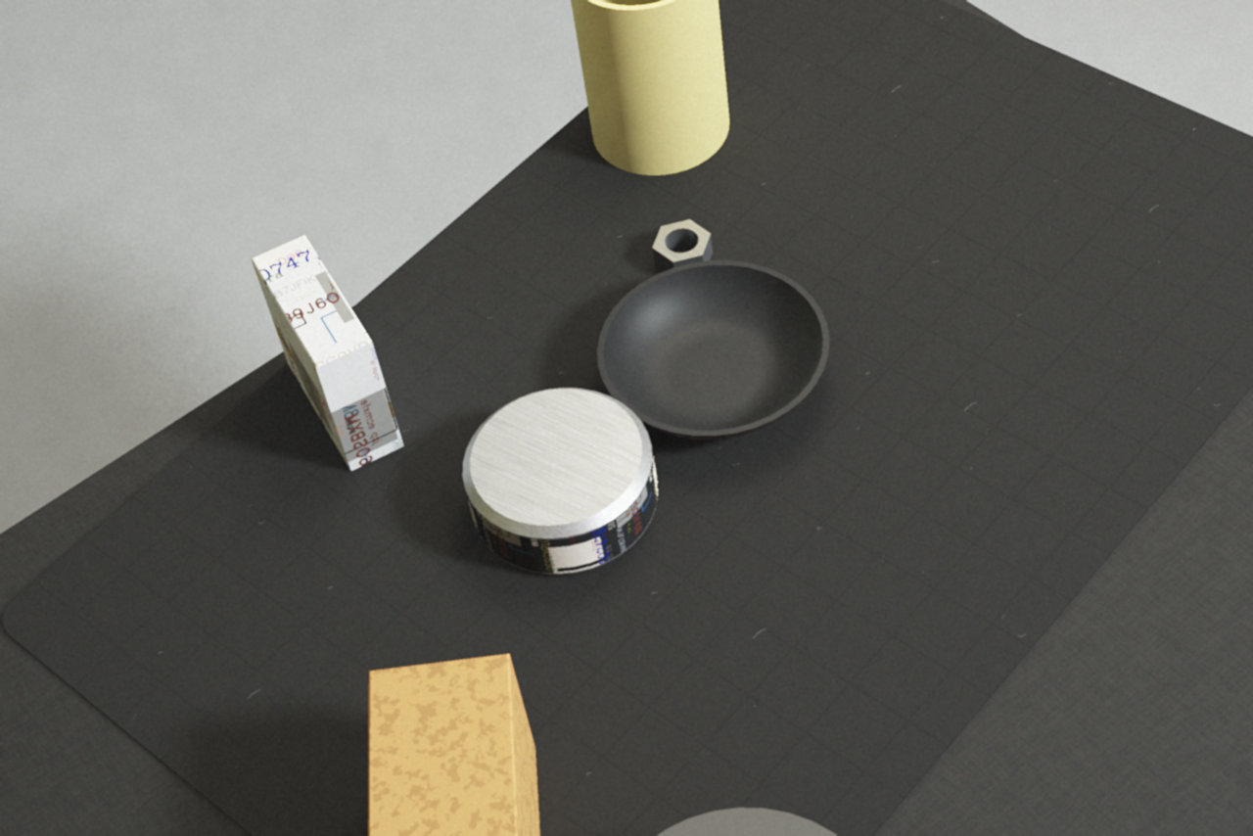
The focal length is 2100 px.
Exceeds 8in in width: the can at (561,481)?
[a] No
[b] Yes

[a]

Jaw opening for the bowl at (714,348)?
[a] 4.2in
[b] 2.7in

[a]

Depth reading at the can at (561,481)?
[a] 20.0in
[b] 36.2in
[c] 6.1in
[d] 11.1in

[b]

How far is the box at (328,352) from me, looking through this camera?
[a] 51.2in
[b] 71.7in
[c] 36.6in
[d] 100.4in

[c]

